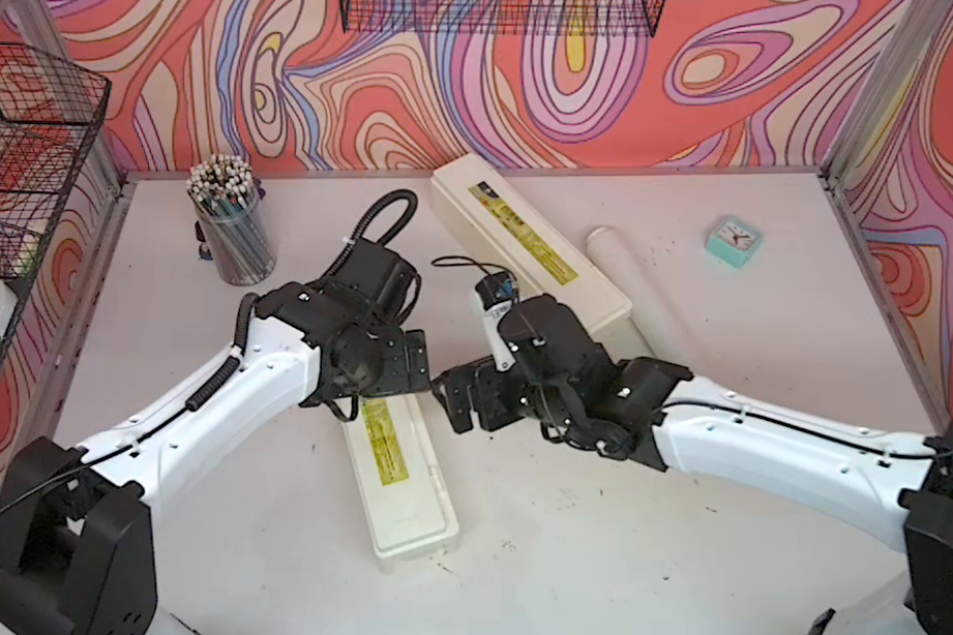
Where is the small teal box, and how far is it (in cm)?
(733, 241), 111.2 cm
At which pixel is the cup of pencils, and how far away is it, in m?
(229, 193), 0.956 m
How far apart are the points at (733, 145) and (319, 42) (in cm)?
68.4
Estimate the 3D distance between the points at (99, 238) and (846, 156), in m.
1.197
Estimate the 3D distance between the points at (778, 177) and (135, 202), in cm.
105.0
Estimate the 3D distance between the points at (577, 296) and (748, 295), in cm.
29.8
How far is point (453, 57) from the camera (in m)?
1.113
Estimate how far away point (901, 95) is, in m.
1.107
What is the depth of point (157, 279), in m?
1.129
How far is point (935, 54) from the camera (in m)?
1.027
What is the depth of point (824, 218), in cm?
118.3
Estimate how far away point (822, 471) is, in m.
0.492
